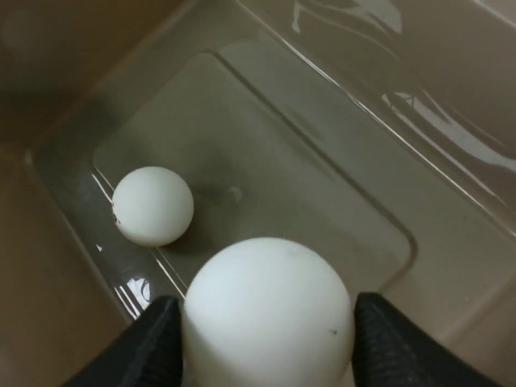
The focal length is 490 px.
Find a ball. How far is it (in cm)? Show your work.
Location: (268, 312)
Opposite edges: (182, 314), (352, 314)
Apparent span = 352 − 182 = 170 px
Real span ≈ 3.7 cm
Depth = focal length × real span / apparent span = 490 × 3.7 / 170 = 10.7 cm
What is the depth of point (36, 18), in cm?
26.5
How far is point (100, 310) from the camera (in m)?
0.25
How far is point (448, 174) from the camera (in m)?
0.23
